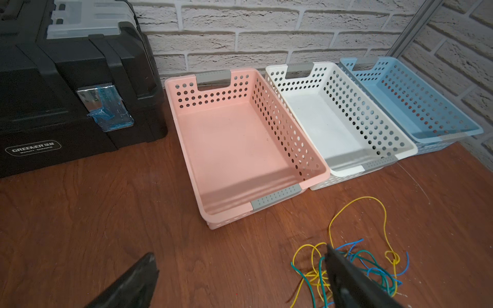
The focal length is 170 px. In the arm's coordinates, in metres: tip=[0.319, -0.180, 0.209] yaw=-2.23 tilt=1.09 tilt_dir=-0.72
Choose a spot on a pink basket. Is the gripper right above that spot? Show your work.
Pink basket: pixel (254, 161)
Spot straight below the gripper: (225, 276)
Error right in the image ~ 0.048 m
Error up in the image ~ 0.191 m
Image right, in the arm's axes = (cos(yaw), sin(yaw)) = (cos(-2.23), sin(-2.23)) = (-0.612, -0.790)
Image up, in the arm's axes = (-sin(yaw), cos(yaw)) = (0.790, -0.612)
Move = error right * image right + error up * image up = 0.048 * (-0.612, -0.790) + 0.191 * (0.790, -0.612) = (0.122, -0.155) m
Goal = tip + move = (0.319, -0.180) + (0.122, -0.155) = (0.441, -0.335) m
Length of the move = sqrt(0.122**2 + (-0.155)**2) = 0.197 m
Lined up (within 0.02 m)? 0.197 >= 0.02, so no
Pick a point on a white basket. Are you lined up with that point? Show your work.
White basket: pixel (360, 142)
Spot straight below the gripper: (225, 276)
Error right in the image ~ 0.314 m
Error up in the image ~ 0.261 m
Image right, in the arm's axes = (cos(yaw), sin(yaw)) = (cos(-2.23), sin(-2.23)) = (-0.612, -0.790)
Image up, in the arm's axes = (-sin(yaw), cos(yaw)) = (0.790, -0.612)
Move = error right * image right + error up * image up = 0.314 * (-0.612, -0.790) + 0.261 * (0.790, -0.612) = (0.014, -0.408) m
Goal = tip + move = (0.319, -0.180) + (0.014, -0.408) = (0.333, -0.588) m
Length of the move = sqrt(0.014**2 + (-0.408)**2) = 0.408 m
Lined up (within 0.02 m)? 0.408 >= 0.02, so no
